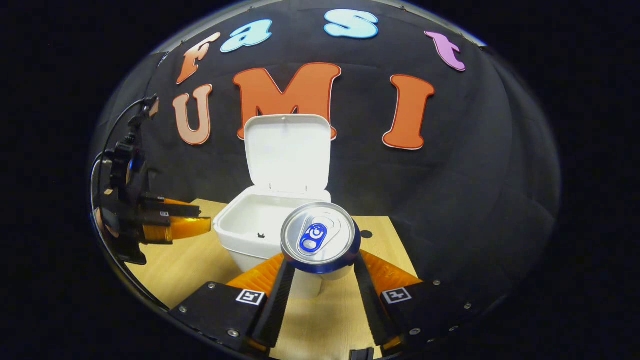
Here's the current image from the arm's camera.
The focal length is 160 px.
* **depth margin the surface at (x=411, y=154) over the surface at (x=254, y=119):** 20.5 cm
* **the surface at (x=438, y=231) range from camera:** 54.0 cm
* **straight-line distance the surface at (x=291, y=129) to the surface at (x=438, y=231):** 72.5 cm
